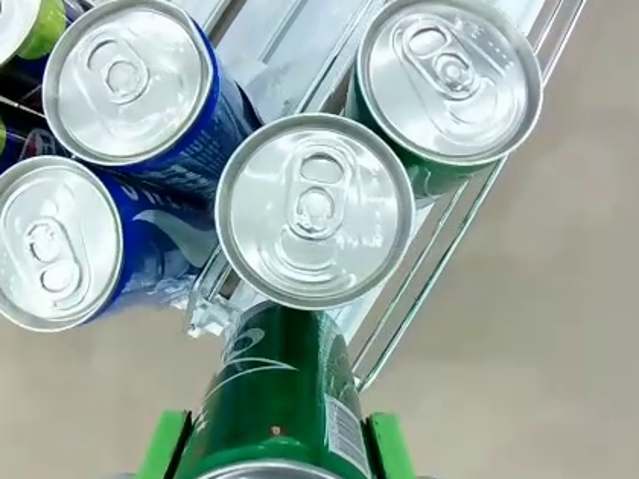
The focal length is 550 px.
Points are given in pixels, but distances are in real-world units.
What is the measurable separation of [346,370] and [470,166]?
0.231 feet

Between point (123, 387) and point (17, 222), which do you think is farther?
point (123, 387)

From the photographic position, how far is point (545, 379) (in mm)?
283

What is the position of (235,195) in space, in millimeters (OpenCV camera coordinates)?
(-22, -12, 143)

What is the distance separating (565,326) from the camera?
28.3 centimetres

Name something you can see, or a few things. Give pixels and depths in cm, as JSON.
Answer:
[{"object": "tilted green can", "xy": [273, 393], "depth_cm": 12.4}]

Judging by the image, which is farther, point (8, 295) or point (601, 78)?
point (601, 78)

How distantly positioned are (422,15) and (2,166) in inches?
6.13

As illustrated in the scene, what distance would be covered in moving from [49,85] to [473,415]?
0.850ft

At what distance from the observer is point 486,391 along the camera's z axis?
0.931 ft

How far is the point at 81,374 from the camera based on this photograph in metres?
0.29

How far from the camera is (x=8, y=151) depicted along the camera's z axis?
0.18 meters

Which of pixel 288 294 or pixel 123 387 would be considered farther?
pixel 123 387

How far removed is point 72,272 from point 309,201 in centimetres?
7.0

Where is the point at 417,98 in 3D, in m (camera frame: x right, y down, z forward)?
(0.027, -0.039, 0.145)

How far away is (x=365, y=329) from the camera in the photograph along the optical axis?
0.29 metres

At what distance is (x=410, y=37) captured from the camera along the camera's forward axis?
144mm

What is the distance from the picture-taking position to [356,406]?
14.4 centimetres
